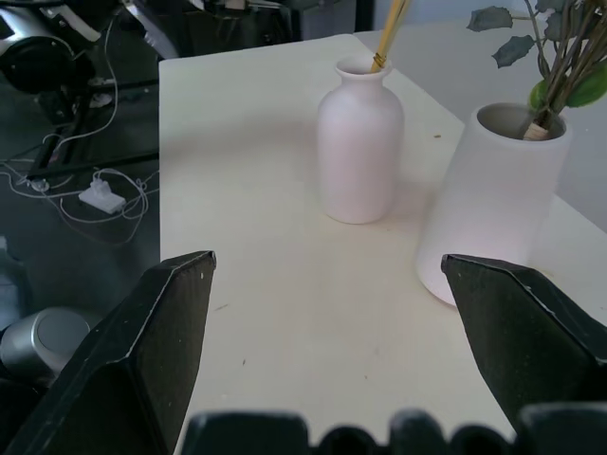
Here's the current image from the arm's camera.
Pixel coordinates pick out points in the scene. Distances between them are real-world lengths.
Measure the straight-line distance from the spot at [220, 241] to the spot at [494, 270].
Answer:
29.8 cm
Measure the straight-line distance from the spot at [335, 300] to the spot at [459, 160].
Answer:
14.1 cm
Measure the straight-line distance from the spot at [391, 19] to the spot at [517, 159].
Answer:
13.4 cm
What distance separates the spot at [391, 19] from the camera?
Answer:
26.2 cm
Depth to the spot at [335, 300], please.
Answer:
30.2 cm
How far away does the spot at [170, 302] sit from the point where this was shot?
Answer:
7.0 cm
